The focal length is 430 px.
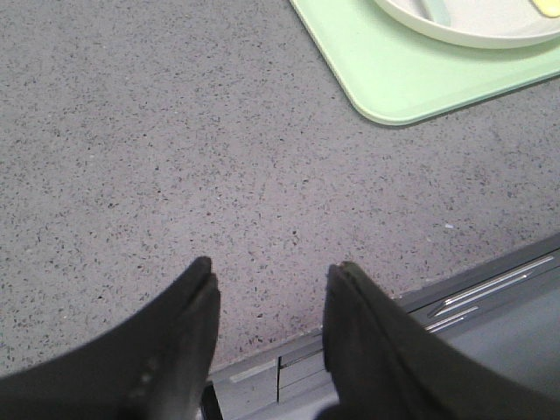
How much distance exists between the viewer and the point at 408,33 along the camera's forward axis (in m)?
0.379

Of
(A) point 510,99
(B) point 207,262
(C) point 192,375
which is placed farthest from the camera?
(A) point 510,99

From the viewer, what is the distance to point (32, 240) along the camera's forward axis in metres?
0.284

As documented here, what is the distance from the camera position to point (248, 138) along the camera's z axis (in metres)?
0.326

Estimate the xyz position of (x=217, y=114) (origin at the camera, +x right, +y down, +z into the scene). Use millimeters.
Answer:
(-50, -60, 337)

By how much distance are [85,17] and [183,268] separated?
0.874 ft

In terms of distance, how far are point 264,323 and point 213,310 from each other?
0.508 feet

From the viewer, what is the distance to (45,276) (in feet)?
0.891

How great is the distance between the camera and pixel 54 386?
0.206 feet

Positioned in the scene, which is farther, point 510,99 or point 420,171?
point 510,99

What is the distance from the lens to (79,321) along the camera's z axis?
25.8cm

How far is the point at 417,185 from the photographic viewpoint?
1.000ft

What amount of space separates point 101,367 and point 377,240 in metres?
0.235

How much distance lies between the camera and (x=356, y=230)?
287 millimetres

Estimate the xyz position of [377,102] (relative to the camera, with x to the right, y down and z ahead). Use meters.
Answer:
(0.077, -0.070, 0.342)

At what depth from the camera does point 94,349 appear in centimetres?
7.3

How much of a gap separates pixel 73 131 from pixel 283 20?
204 mm

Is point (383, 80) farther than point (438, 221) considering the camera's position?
Yes

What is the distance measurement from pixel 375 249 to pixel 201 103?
177 mm

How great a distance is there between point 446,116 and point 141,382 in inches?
12.65

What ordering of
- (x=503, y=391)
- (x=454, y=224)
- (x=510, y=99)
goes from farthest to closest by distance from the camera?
(x=510, y=99)
(x=454, y=224)
(x=503, y=391)

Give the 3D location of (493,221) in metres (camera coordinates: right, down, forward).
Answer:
(0.143, 0.021, 0.290)
